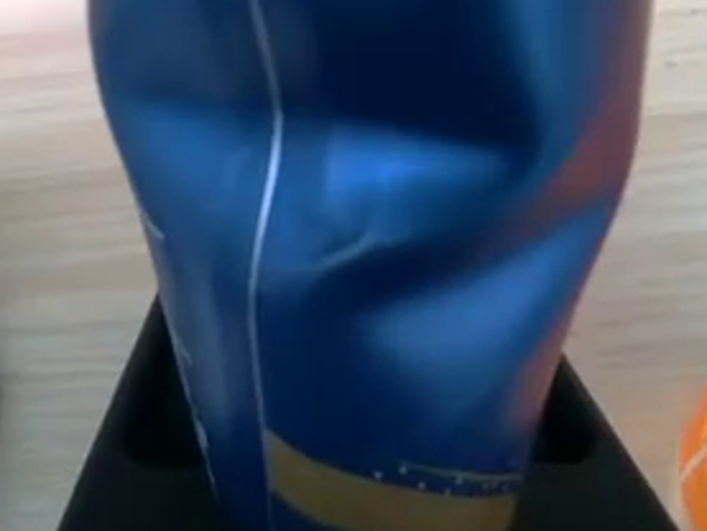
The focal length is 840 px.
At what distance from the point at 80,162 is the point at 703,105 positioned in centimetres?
20.0

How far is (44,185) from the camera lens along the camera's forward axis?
269 millimetres

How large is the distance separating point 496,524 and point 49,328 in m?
0.18

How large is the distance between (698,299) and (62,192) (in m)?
0.19

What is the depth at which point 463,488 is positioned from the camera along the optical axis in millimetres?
63

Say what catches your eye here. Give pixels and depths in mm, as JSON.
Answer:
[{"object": "tube", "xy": [376, 172], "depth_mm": 49}]

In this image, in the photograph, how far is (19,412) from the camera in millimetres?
200

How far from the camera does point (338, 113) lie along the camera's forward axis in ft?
0.16

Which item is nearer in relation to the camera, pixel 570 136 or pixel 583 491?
pixel 570 136

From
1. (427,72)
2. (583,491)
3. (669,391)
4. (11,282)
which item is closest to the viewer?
(427,72)

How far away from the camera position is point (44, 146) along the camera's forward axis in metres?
0.28

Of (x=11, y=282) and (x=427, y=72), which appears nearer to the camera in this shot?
(x=427, y=72)

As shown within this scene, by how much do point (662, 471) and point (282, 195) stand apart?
0.496 ft

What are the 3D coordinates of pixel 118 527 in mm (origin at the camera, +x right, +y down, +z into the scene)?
(-21, 23, 72)

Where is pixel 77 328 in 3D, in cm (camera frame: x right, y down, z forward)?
(-7.5, 1.7, 22.0)

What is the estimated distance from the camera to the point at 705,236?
226 millimetres

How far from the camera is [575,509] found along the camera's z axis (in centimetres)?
7.8

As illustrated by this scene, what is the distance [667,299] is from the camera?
21.2 cm
